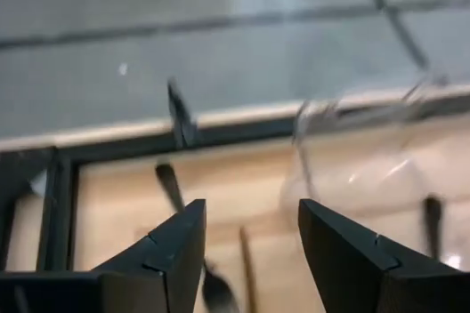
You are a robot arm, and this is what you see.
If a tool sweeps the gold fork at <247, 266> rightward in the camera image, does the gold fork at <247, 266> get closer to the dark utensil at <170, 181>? no
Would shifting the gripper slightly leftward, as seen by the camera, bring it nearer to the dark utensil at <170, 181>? yes
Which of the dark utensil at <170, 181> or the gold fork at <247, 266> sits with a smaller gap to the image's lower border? the gold fork
